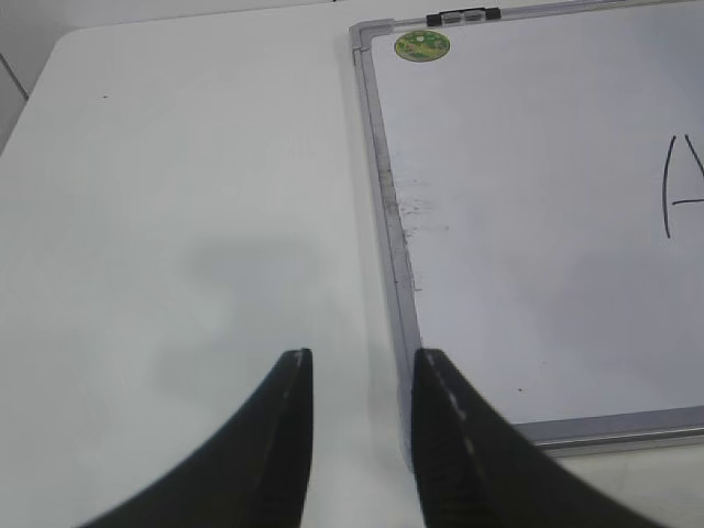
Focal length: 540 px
### In this picture, how far from the camera is the board at [539, 231]? Measure in inches.
15.4

### In this picture, how far from the camera is the spot at pixel [380, 433]? Measure in inches.
12.2

### Which of these two is further from the camera: the spot at pixel [101, 99], the spot at pixel [233, 304]?
spot at pixel [101, 99]

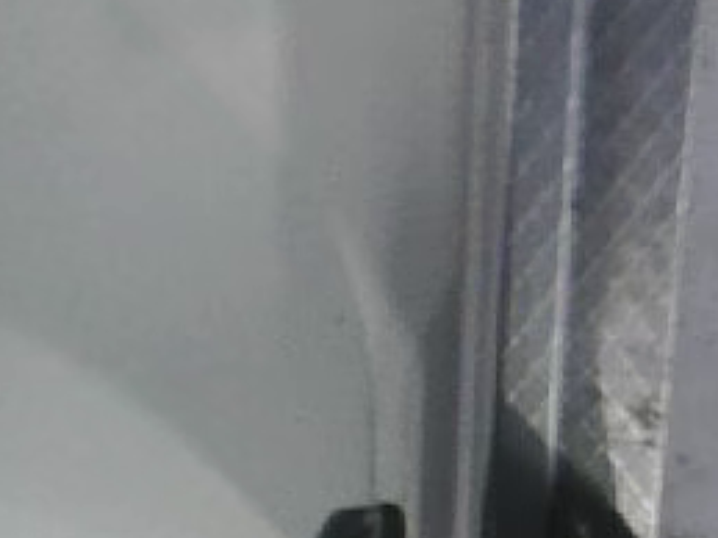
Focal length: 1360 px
### In this picture, how far from the camera is the frame rail at [578, 181]? Measure in inches.
4.4

### In this picture, how far from the camera is the spot at pixel [137, 472]? Measure in inches.
4.7

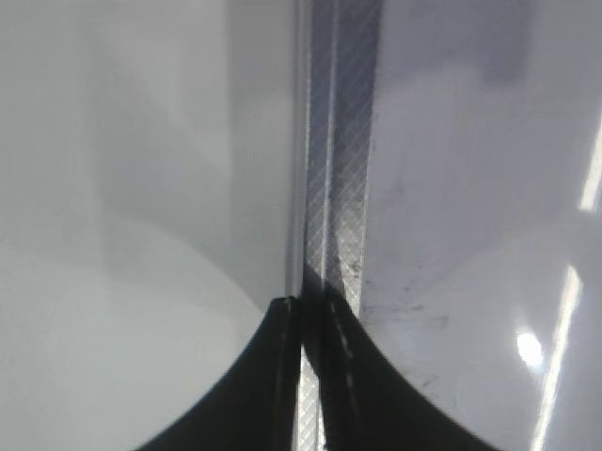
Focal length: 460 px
### In this picture, how far from the camera is the frame strip at [339, 141]? Measure in inches.
4.3

### In this picture, how far from the camera is the spot at pixel [266, 122]? Measure in inches.
4.2

